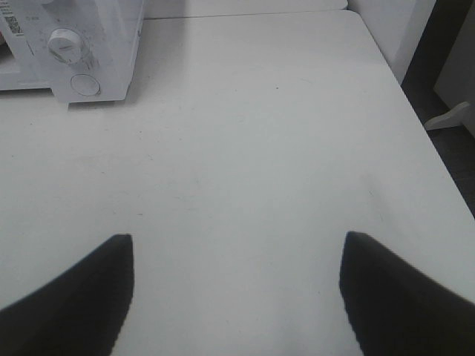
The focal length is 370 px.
### How far apart are the fingertips and the round button seen at x=84, y=84? Reply in plain English.
From the fingertips, the distance to the round button seen at x=84, y=84 comes to 44.2 centimeters.

